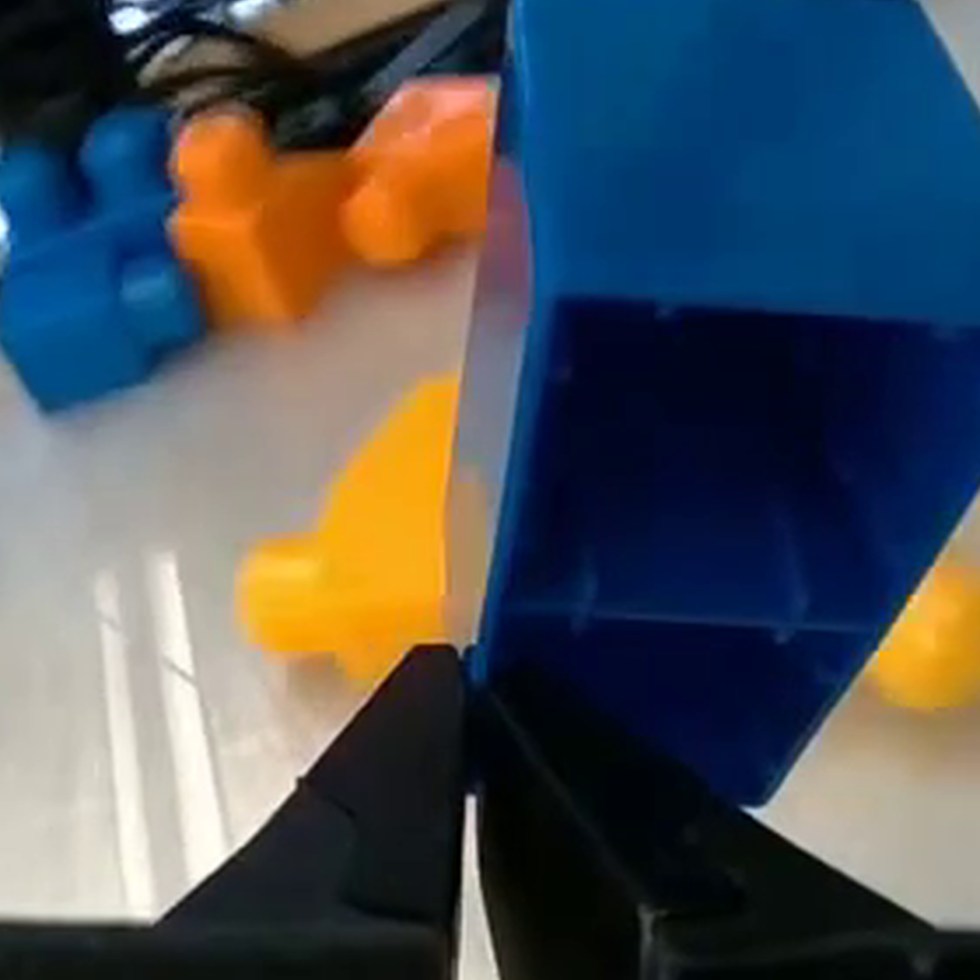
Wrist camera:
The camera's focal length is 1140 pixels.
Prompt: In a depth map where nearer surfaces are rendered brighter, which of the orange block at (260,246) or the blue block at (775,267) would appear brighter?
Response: the blue block

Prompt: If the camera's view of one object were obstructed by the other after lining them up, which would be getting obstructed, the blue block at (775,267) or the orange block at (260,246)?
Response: the orange block

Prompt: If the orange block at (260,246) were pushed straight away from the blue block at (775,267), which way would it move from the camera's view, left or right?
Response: left

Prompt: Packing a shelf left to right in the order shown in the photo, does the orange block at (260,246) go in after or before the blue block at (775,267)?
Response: before

